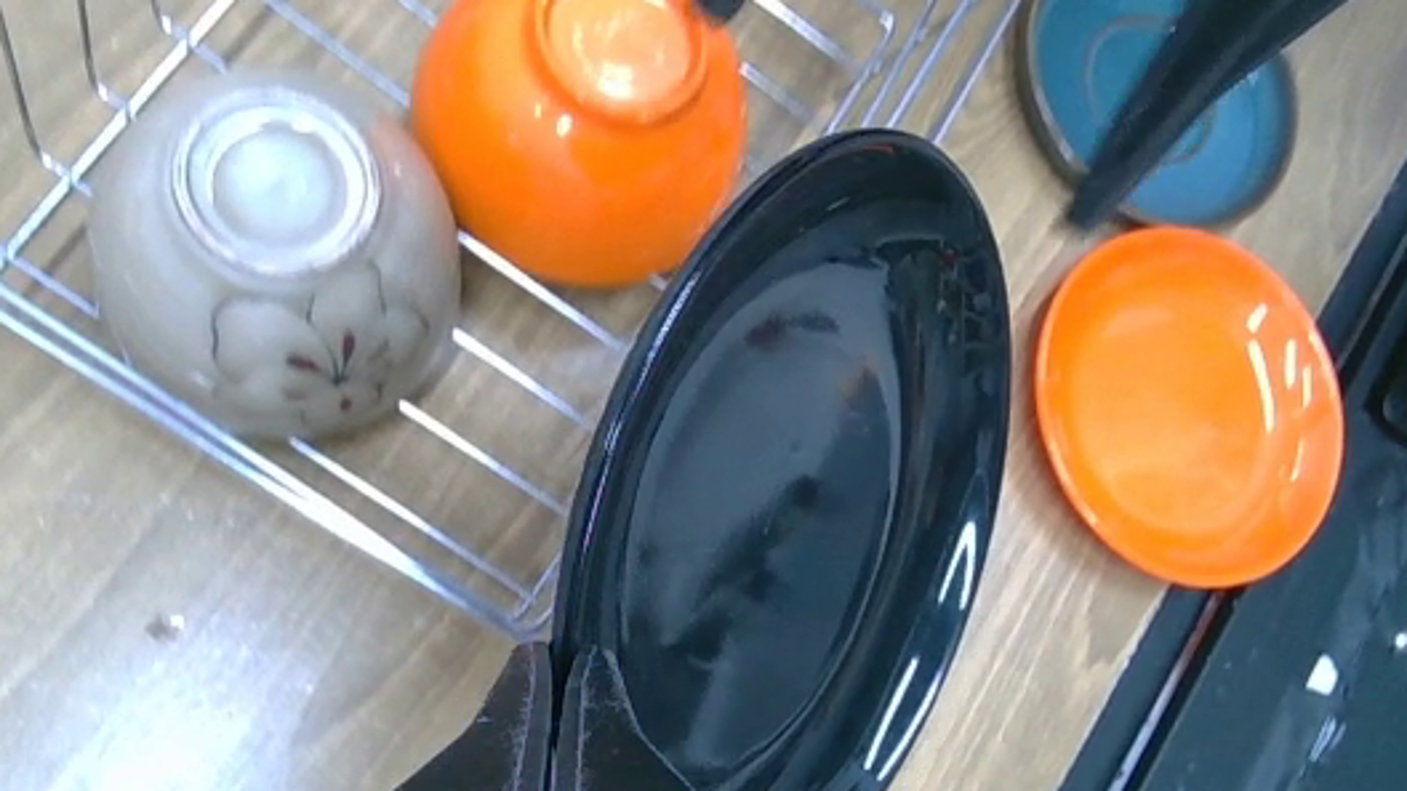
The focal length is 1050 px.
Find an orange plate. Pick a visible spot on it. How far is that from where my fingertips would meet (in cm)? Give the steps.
Where the fingertips would meet: at (567, 671), depth: about 14.9 cm
Orange plate: at (1187, 387), depth: about 44.5 cm
Forward = object depth - fingertip depth = 44.5 - 14.9 = 29.6 cm
Right of the fingertips: about 25.4 cm
Down from the fingertips: about -8.4 cm
Straight-line distance = sqrt(forward^2 + right^2 + down^2) = sqrt(29.6^2 + 25.4^2 + (-8.4)^2) = 39.9 cm
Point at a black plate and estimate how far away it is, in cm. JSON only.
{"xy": [784, 512], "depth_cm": 19.4}
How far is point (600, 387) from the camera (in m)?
0.384
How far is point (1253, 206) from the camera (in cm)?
45.5
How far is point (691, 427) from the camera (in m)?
0.169
